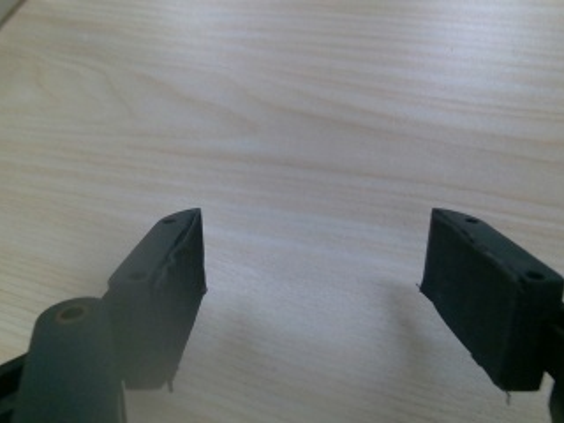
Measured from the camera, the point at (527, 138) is 151 millimetres away.
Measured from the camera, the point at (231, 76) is 178 millimetres away.
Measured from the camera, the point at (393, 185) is 145 millimetres away.
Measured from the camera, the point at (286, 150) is 156 millimetres away.
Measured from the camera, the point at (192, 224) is 91 millimetres away.
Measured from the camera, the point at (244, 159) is 156 millimetres away.
